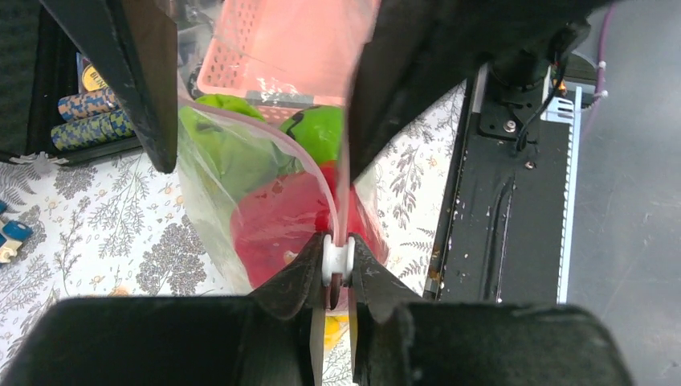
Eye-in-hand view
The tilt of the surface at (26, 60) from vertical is 24 degrees.
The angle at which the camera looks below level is 70 degrees.
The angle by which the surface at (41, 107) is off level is 16 degrees.
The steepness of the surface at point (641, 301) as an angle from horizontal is 0 degrees.
